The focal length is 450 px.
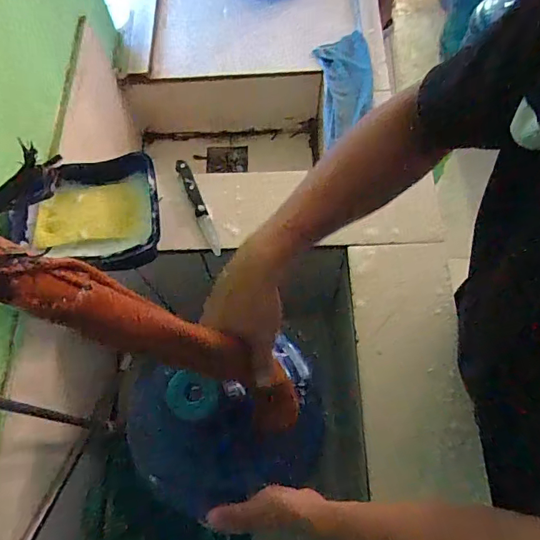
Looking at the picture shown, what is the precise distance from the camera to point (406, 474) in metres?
0.535

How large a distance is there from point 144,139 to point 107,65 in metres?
0.203

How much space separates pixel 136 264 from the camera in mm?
652

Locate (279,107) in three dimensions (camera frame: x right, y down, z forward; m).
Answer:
(0.025, -0.411, 1.153)

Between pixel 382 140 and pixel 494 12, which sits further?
pixel 494 12

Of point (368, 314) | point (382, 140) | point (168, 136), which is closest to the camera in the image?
point (382, 140)

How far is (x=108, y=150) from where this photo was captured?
1176 mm

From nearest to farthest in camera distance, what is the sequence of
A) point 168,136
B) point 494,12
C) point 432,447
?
point 432,447, point 168,136, point 494,12

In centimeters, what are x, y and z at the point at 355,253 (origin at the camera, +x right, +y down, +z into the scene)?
(12.5, -2.4, 65.8)

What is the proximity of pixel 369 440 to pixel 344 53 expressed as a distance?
2.819 ft

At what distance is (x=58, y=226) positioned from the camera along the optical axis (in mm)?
637

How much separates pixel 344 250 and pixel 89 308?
44.6cm

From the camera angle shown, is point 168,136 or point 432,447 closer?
point 432,447

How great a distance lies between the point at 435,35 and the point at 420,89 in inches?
77.49

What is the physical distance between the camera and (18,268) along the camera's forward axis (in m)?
0.227

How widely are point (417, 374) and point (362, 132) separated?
1.076 feet

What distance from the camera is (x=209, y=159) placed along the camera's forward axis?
121.4cm

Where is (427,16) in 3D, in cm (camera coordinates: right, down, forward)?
(72.2, -115.9, 208.5)

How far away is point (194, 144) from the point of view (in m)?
1.206

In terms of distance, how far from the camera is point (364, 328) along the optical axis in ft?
1.996

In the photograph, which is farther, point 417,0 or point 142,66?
point 417,0

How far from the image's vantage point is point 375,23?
3.476 ft

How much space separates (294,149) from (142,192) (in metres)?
0.698
